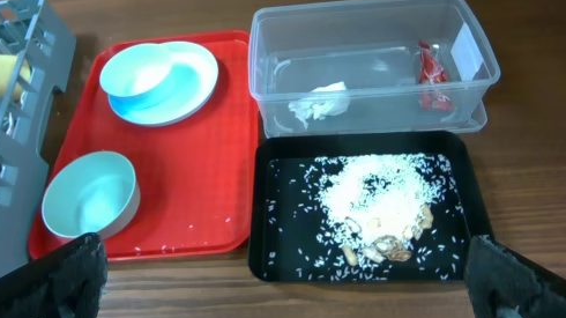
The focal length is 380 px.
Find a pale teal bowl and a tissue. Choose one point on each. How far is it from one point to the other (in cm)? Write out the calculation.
Pale teal bowl: pixel (92, 194), depth ≈ 50.6 cm
Tissue: pixel (313, 109), depth ≈ 50.7 cm
Offset in the image plane ≈ 32.1 cm
Depth offset = 50.7 - 50.6 = 0.1 cm
Total distance = √(offset in the image plane² + depth offset²) = √(32.1² + 0.1²) = 32.1 cm
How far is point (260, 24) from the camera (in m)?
0.564
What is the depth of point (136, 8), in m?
0.786
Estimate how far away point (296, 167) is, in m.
0.508
